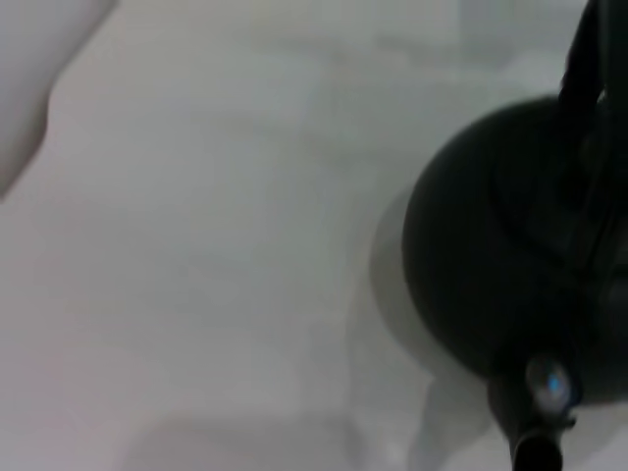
Find the depth of pixel 206,45. Use mm. 437 millimeters
Find the depth of pixel 55,439. Use mm. 300 millimeters
Find the depth of pixel 349,437. Use mm. 286 millimeters
